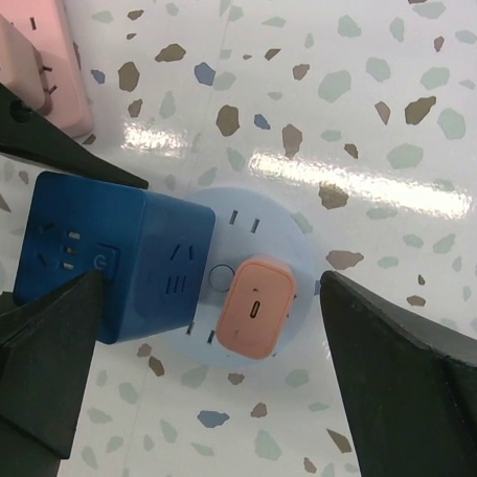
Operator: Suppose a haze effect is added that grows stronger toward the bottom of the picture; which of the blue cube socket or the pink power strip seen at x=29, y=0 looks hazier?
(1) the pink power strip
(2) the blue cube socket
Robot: 2
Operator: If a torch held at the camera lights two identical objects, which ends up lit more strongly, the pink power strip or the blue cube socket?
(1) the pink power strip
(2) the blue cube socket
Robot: 2
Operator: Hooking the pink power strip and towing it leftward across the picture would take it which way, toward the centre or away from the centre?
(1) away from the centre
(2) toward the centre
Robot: 1
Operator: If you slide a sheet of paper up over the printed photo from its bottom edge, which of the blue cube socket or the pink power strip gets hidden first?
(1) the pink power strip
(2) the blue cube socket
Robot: 2
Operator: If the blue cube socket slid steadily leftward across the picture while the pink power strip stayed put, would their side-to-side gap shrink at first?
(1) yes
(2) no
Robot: 1
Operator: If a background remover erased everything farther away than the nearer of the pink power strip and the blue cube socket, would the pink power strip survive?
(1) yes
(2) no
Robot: 2
